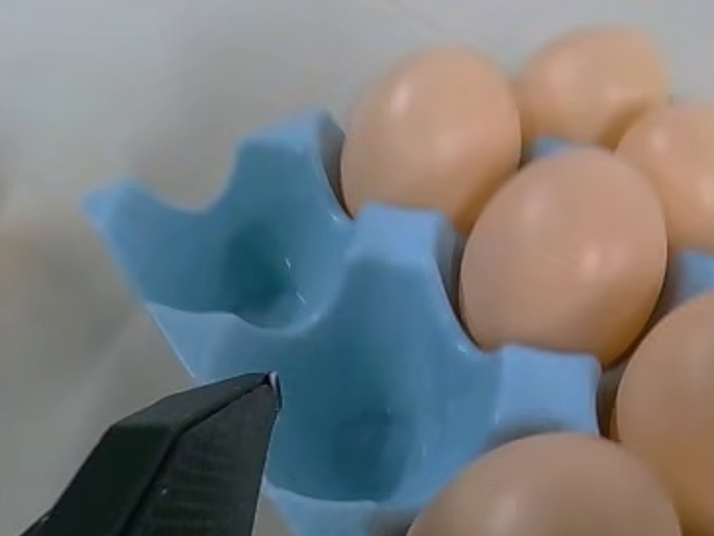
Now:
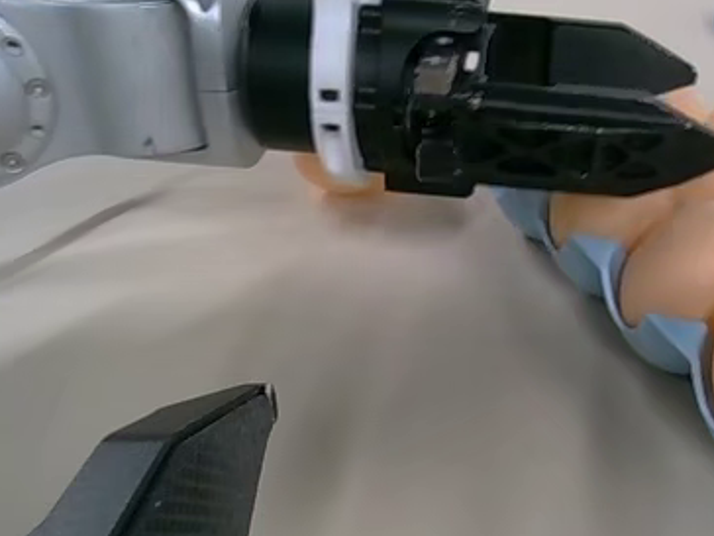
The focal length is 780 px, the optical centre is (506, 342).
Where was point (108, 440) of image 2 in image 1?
on the gripper
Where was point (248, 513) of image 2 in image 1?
on the gripper
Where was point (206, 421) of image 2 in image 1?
on the gripper
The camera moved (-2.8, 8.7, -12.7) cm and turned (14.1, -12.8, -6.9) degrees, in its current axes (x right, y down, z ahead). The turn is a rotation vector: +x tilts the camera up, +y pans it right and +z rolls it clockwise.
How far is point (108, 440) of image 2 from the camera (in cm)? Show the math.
Match in image 1: it moves with the camera, so can't triangulate
Estimated depth ≈ 7.7 cm
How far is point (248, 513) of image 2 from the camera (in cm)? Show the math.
Match in image 1: it moves with the camera, so can't triangulate
Estimated depth ≈ 9.3 cm
